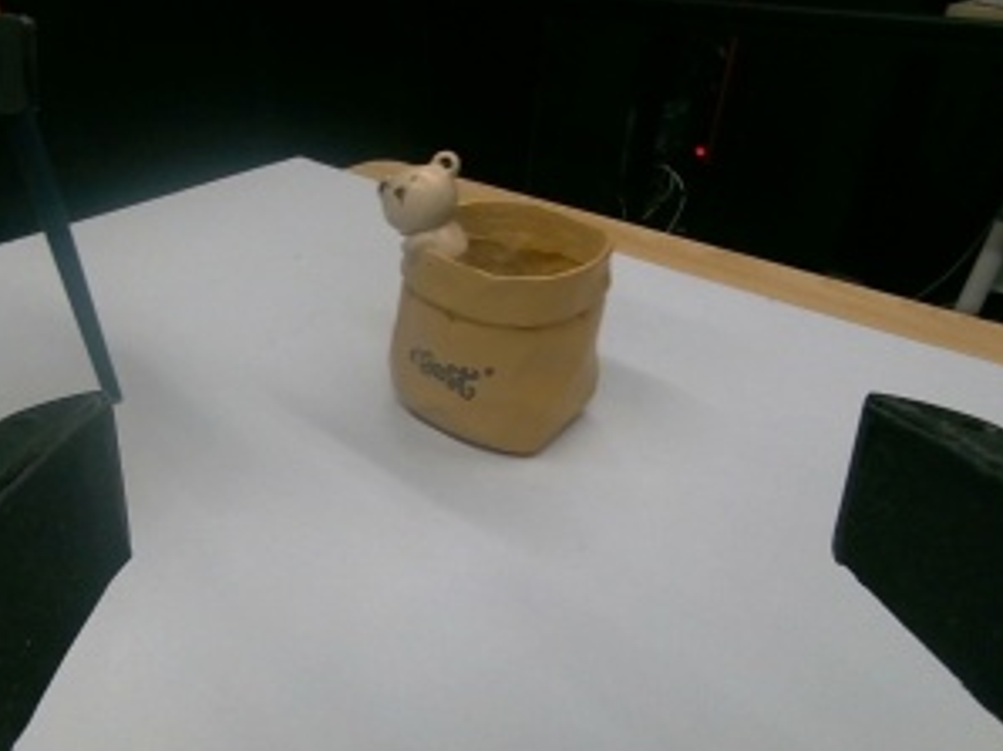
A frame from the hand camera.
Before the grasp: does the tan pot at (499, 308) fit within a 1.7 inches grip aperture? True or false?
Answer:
False.
